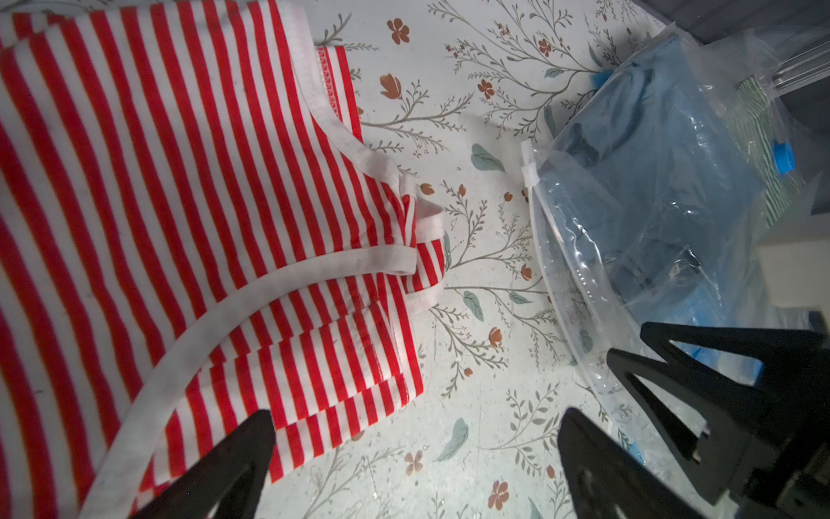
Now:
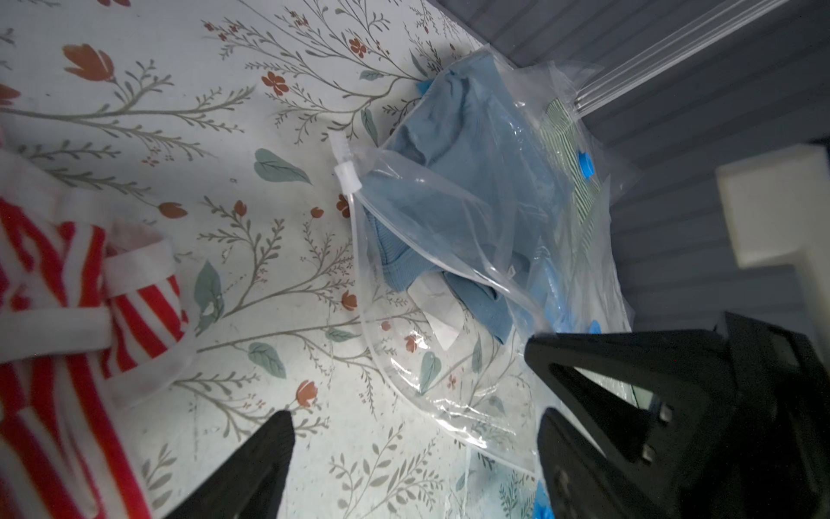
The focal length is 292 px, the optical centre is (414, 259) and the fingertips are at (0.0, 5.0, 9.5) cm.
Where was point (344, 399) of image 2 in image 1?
[518, 349]
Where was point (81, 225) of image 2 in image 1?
[412, 198]
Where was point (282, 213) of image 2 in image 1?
[486, 195]
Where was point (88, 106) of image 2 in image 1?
[390, 116]
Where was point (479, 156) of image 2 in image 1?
[653, 151]
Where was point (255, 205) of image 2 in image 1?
[470, 188]
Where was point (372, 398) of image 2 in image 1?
[537, 355]
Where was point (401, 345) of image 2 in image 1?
[563, 317]
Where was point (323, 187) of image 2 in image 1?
[513, 175]
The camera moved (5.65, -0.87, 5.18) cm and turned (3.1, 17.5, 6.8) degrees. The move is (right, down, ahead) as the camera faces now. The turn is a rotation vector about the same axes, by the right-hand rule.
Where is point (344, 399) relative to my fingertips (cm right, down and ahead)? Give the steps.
In image 1: (518, 349)
Lens distortion: small
Without the rotation = (518, 349) rotated by (-3.1, -17.5, -6.8) degrees = (436, 353)
Parallax in x = 436 - 344 = 92 px
Pixels from centre = 436 - 414 = 22 px
Depth = (focal length · move right - pixels from centre · move ahead) / parallax = (292 · 5.65 - 22 · 5.18) / 92 = (1649.8 - 113.96) / 92 = 1535.84 / 92 = 16.7 cm
Right of the camera ≈ -4.0 cm
Down from the camera ≈ 7.5 cm
From the fingertips = (right, down, depth) - fingertips = (-4.0, 7.5, 16.7) - (0.0, 5.0, 9.5) = (-4.0, 2.5, 7.2) cm
Between the fingers? no
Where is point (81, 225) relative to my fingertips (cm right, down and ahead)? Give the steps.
In image 1: (412, 198)
Lens distortion: small
Without the rotation = (412, 198) rotated by (-3.1, -17.5, -6.8) degrees = (314, 218)
Parallax in x = 314 - 81 = 233 px
Pixels from centre = 314 - 414 = -100 px
Depth = (focal length · move right - pixels from centre · move ahead) / parallax = (292 · 5.65 - (-100) · 5.18) / 233 = (1649.8 - (-518)) / 233 = 2167.8 / 233 = 9.3 cm
Right of the camera = (x - centre x) · depth / focal length = (81 - 414) · 9.3 / 292 = -10.6 cm
Down from the camera = (y - centre y) · depth / focal length = (225 - 259) · 9.3 / 292 = -1.1 cm
From the fingertips = (right, down, depth) - fingertips = (-10.6, -1.1, 9.3) - (0.0, 5.0, 9.5) = (-10.6, -6.1, -0.2) cm
Between the fingers? no
